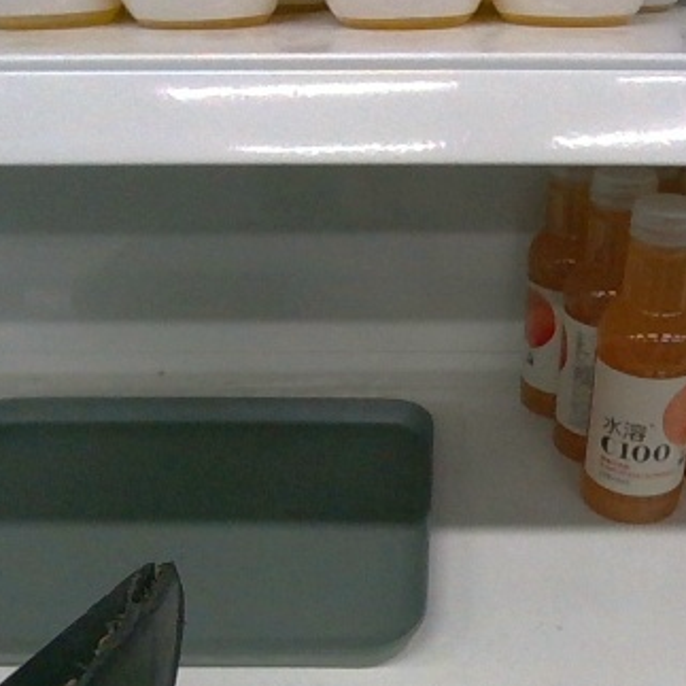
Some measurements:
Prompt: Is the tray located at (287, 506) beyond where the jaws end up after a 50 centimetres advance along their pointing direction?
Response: no

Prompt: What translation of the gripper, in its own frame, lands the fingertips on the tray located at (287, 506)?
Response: Using the gripper's own axes, the move from the fingertips to the tray located at (287, 506) is 4.4 inches left, 10.2 inches down and 13.7 inches forward.

